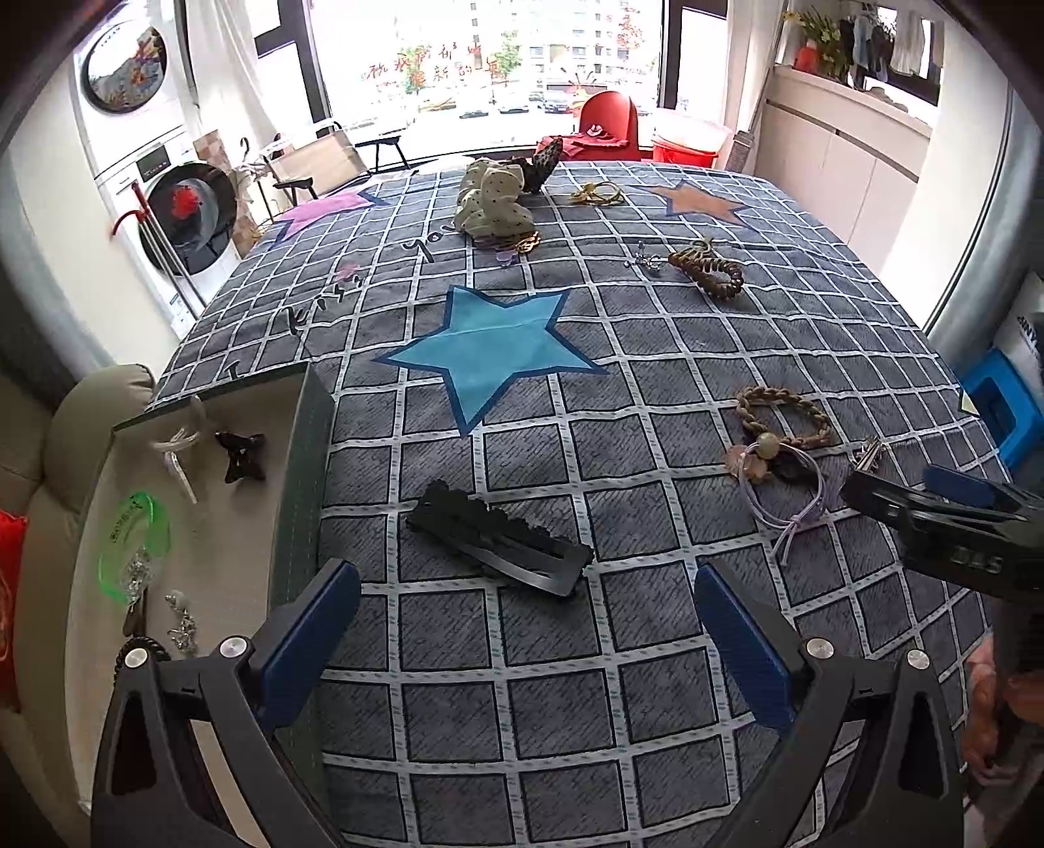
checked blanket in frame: Yes
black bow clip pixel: x=242, y=454
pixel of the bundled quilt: Not found
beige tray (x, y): x=307, y=470
